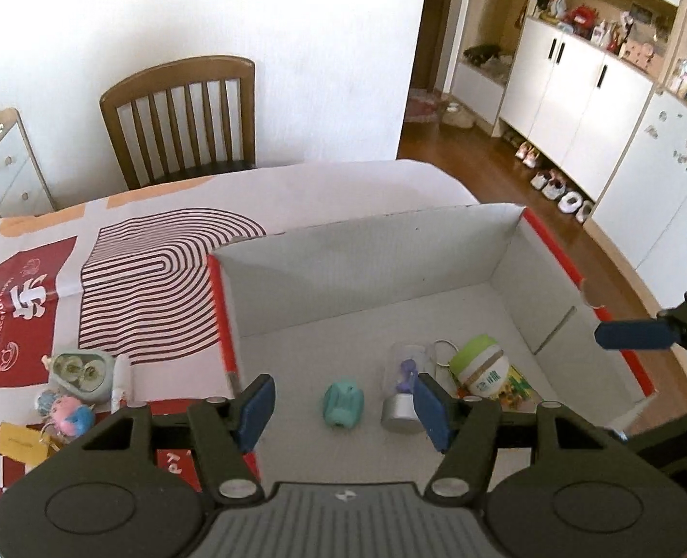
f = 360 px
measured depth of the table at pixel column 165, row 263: 0.347 meters
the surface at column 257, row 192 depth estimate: 0.448 meters
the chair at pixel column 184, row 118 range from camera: 0.941 meters
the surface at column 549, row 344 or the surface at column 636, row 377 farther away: the surface at column 549, row 344
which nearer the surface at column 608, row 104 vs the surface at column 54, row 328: the surface at column 54, row 328
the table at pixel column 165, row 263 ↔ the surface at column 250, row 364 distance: 0.148 meters
